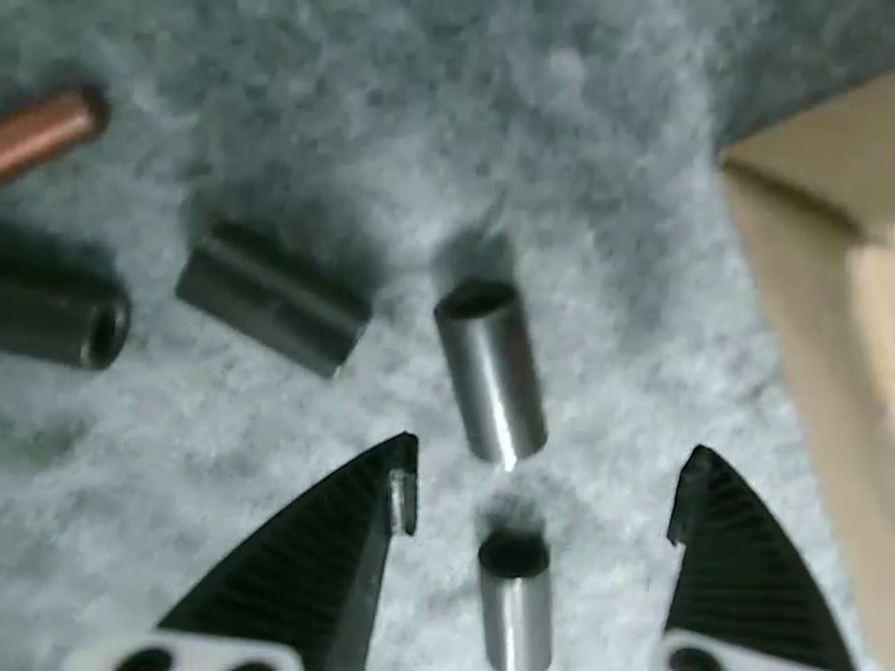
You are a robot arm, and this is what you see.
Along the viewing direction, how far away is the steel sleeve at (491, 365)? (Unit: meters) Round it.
Maybe 0.12m.

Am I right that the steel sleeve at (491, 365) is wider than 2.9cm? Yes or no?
No.

